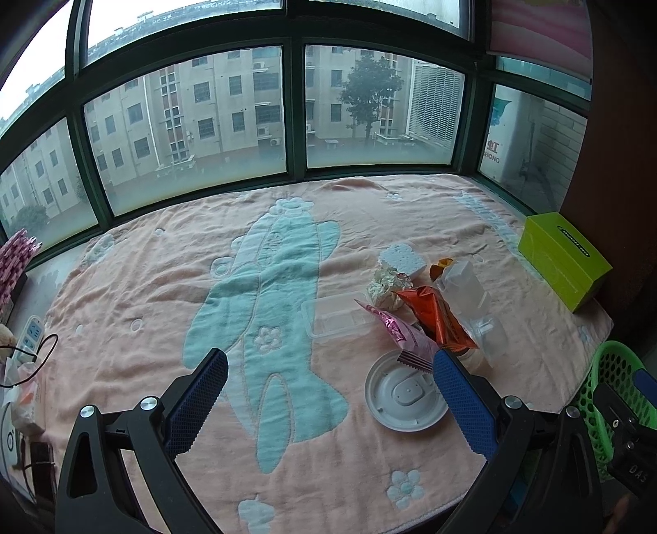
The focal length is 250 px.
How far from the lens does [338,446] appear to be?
0.690 feet

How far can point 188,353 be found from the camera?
0.283 m

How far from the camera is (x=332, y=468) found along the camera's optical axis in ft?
0.635

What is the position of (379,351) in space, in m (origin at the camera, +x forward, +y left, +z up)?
(0.293, -0.062, -0.086)

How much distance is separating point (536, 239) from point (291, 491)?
587mm

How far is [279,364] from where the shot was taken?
281 millimetres

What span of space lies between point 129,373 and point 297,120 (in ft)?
2.113

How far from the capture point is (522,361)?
26.2cm

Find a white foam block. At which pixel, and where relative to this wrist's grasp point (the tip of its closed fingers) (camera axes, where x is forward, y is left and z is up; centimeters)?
[400,259], offset (24.9, -11.3, 6.6)

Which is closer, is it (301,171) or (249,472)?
(249,472)

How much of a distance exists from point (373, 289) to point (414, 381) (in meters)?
0.128

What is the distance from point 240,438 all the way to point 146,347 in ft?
0.628

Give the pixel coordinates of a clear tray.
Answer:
(337, 318)

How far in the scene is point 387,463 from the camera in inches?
7.68

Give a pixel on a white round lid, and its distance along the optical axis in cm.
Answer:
[405,397], 24.1 cm

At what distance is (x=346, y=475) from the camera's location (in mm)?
188

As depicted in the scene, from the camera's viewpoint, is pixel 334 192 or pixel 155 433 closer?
pixel 155 433

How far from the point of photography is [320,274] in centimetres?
39.1

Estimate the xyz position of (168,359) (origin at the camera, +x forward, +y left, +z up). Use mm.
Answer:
(273, 210, -105)

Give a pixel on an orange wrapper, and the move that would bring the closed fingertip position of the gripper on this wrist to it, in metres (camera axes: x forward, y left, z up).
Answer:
[437,318], offset (0.094, -0.106, -0.003)

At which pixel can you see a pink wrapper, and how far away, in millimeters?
(400, 335), 198 millimeters

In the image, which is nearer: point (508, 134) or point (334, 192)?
point (334, 192)

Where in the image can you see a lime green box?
(563, 261)
